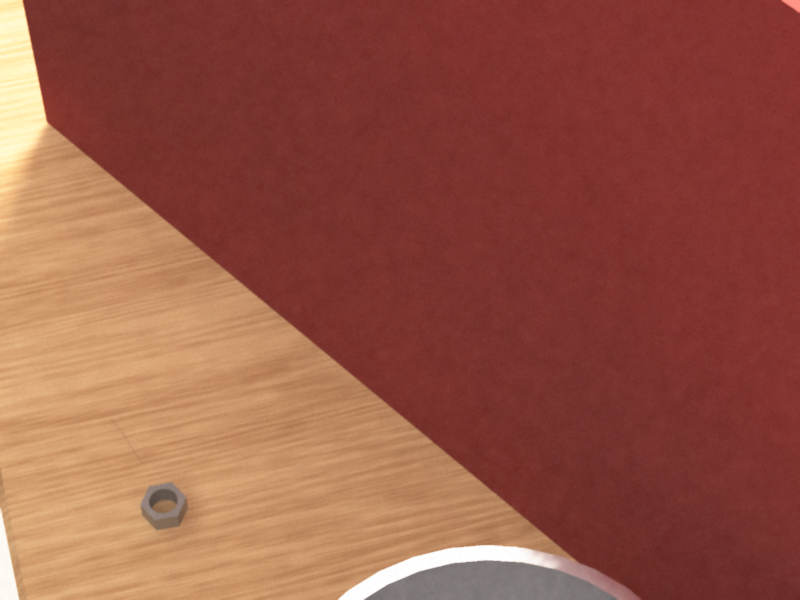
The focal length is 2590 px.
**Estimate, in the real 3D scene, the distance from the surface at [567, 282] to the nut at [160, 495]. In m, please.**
About 0.138 m.

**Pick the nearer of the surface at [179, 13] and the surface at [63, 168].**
The surface at [179, 13].

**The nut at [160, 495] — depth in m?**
About 0.620 m.

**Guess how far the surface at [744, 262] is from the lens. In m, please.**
About 0.474 m.

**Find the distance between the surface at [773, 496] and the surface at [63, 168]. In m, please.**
About 0.243 m.

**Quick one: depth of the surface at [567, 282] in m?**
About 0.529 m.

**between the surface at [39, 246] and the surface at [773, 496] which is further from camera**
The surface at [39, 246].

